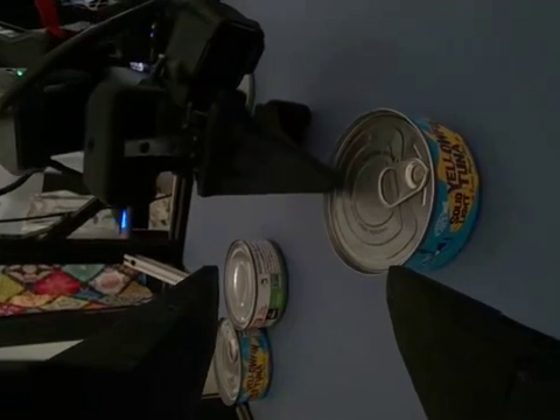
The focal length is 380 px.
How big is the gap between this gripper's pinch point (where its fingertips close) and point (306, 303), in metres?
0.217

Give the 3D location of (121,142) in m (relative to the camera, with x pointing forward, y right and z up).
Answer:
(0.197, -0.083, 0.035)

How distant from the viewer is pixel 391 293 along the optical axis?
0.103 metres

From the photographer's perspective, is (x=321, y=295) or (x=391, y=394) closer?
(x=391, y=394)

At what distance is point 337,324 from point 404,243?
114mm

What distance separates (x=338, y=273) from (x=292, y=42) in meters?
0.218

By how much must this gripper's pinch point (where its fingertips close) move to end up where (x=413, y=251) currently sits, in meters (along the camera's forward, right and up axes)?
(0.073, 0.056, -0.001)

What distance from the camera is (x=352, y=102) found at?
0.272m

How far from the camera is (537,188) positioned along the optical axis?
0.531 ft

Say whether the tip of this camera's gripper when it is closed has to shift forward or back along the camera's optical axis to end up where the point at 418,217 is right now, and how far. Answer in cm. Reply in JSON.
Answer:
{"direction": "forward", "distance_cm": 7.1}

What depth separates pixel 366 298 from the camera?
0.827 feet

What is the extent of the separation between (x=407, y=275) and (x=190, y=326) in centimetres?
5.4

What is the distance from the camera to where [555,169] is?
0.156 m

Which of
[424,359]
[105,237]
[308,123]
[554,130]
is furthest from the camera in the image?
[105,237]

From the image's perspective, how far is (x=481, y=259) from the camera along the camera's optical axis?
18.3 cm

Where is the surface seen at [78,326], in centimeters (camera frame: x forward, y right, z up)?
(304.4, -165.5, -95.3)

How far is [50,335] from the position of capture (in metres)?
2.984

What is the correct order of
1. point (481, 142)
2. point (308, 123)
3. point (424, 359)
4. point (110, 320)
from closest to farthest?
point (424, 359) → point (481, 142) → point (308, 123) → point (110, 320)

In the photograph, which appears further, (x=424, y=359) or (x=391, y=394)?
(x=391, y=394)

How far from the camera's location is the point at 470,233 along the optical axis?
0.187m

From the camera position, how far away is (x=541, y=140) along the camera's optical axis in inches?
6.33

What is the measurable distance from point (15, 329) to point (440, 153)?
358.5cm

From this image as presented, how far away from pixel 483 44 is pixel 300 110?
0.155 metres

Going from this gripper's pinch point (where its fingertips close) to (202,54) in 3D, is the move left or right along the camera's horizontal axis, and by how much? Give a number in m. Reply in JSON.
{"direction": "left", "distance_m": 0.051}

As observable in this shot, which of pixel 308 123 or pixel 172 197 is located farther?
pixel 172 197

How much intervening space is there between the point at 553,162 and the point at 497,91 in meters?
0.043

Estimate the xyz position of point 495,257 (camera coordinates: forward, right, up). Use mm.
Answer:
(176, 99, -22)
